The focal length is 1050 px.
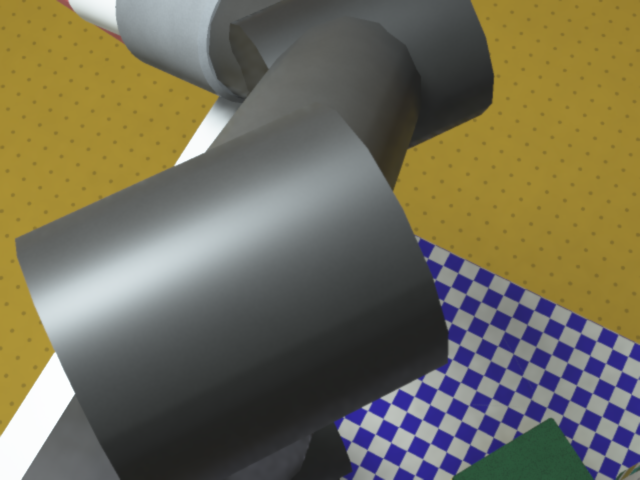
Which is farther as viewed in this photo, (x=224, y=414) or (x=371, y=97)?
(x=371, y=97)

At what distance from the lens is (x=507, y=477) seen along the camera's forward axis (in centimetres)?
77.6

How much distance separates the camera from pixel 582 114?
1.70 meters

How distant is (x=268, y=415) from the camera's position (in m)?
0.27

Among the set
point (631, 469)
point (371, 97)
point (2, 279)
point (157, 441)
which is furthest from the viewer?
point (2, 279)

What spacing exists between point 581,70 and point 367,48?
1.40 metres

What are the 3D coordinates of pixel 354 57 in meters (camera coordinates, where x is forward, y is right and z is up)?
(0.400, 0.013, 0.069)

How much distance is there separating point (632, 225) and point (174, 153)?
2.384ft

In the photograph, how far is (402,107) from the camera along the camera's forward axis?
404 millimetres

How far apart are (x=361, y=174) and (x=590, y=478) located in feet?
1.89

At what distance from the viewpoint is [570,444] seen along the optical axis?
78.5cm

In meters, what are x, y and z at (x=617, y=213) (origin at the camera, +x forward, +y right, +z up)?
(1.640, 0.464, 0.041)

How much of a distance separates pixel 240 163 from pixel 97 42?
1.54 meters

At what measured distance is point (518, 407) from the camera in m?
0.83

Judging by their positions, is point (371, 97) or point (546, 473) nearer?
point (371, 97)

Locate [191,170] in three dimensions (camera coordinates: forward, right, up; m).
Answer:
(0.281, -0.034, 0.019)

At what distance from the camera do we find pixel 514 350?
2.774ft

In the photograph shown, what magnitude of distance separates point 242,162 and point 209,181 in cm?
1.0

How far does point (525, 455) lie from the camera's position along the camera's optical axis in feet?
2.56

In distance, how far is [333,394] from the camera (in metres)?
0.27

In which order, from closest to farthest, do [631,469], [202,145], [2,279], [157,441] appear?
[157,441]
[202,145]
[631,469]
[2,279]

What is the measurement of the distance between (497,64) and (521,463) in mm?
1068
